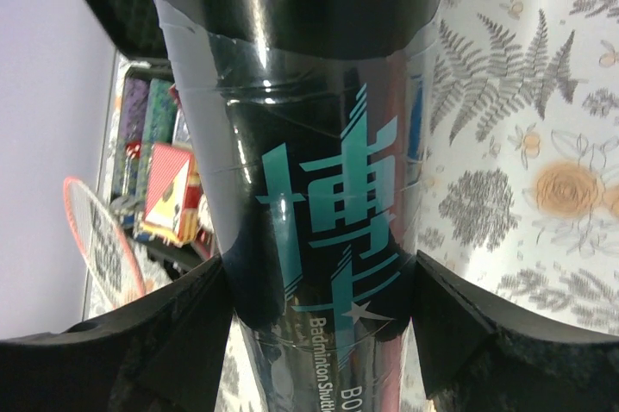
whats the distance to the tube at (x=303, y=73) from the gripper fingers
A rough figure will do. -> Roughly 9 cm
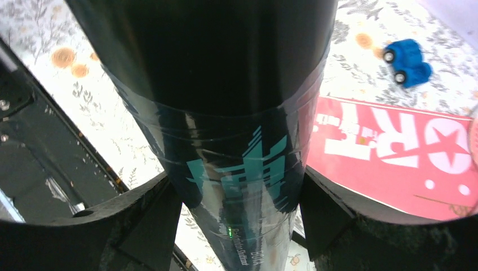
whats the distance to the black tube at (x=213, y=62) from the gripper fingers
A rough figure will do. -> Roughly 10 cm
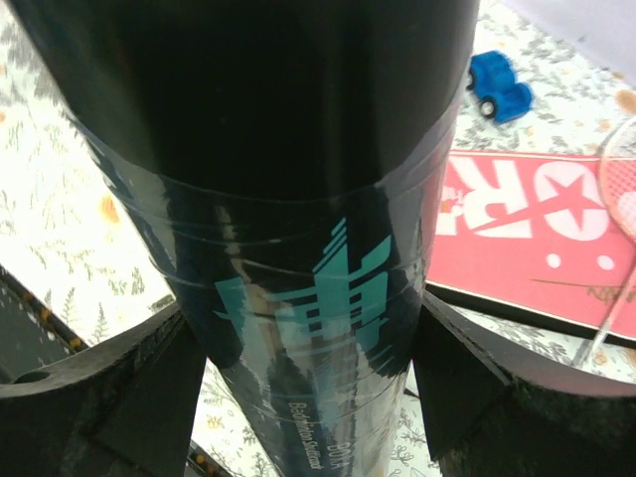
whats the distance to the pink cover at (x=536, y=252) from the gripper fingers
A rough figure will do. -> Roughly 40 cm
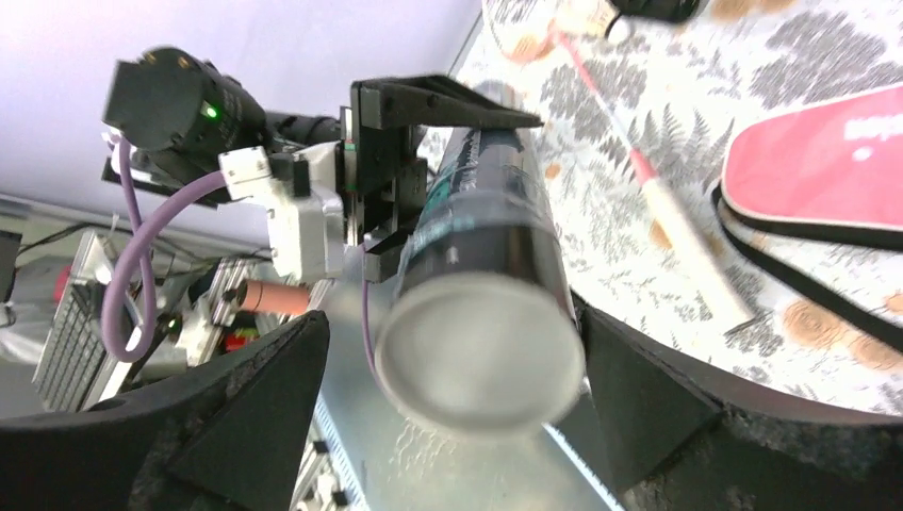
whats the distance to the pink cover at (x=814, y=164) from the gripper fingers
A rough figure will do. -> Roughly 38 cm
